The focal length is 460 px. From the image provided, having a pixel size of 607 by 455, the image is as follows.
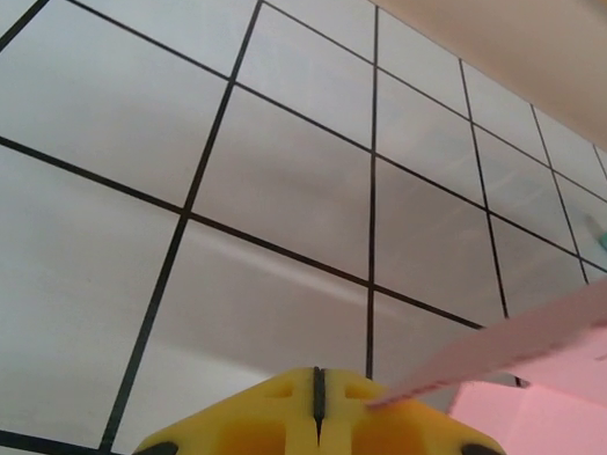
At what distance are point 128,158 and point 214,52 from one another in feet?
0.335

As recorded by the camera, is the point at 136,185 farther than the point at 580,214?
No

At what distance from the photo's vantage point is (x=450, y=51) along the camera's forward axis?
447mm

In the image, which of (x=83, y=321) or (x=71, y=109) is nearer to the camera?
(x=83, y=321)

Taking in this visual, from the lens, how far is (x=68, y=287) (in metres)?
0.165

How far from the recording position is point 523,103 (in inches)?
18.52

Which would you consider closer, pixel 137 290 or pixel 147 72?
pixel 137 290

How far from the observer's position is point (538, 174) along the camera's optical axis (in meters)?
0.401

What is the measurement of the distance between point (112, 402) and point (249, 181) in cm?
12.0

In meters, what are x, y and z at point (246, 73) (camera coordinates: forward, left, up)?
(0.276, 0.034, 0.093)

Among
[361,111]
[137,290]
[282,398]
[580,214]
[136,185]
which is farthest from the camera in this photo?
[580,214]

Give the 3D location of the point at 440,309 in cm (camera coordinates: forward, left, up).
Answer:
(25.2, -7.6, -4.6)

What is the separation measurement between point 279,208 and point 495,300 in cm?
14.9

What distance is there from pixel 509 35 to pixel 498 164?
0.577 feet

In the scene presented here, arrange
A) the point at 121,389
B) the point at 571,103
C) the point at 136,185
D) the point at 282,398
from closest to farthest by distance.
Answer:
the point at 282,398 < the point at 121,389 < the point at 136,185 < the point at 571,103

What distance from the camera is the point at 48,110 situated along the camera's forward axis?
0.198 meters

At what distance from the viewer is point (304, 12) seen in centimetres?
34.8

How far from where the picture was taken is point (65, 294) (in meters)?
0.164

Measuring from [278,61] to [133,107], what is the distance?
113 mm

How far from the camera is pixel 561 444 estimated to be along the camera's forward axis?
160 mm

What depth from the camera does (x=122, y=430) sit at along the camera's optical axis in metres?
0.150

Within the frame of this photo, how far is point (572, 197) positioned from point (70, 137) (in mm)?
408

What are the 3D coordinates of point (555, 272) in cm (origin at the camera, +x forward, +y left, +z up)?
(33.1, -18.5, -3.3)
